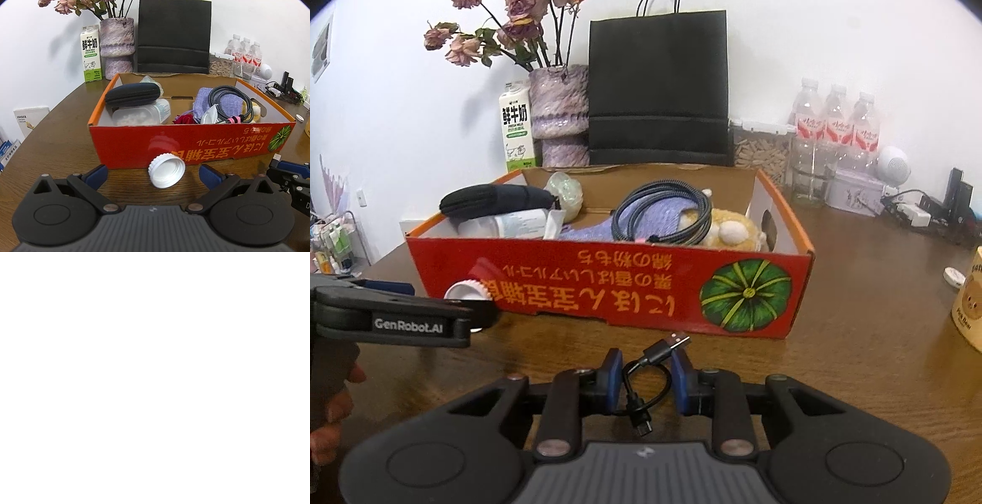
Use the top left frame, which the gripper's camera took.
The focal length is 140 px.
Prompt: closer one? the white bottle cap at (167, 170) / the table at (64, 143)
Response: white bottle cap

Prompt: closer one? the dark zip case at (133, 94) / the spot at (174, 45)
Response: dark zip case at (133, 94)

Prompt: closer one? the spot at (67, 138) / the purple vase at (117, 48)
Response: spot at (67, 138)

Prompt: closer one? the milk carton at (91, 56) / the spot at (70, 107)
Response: spot at (70, 107)

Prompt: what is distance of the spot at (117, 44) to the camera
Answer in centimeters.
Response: 41.5

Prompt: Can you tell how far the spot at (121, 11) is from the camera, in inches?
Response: 14.0

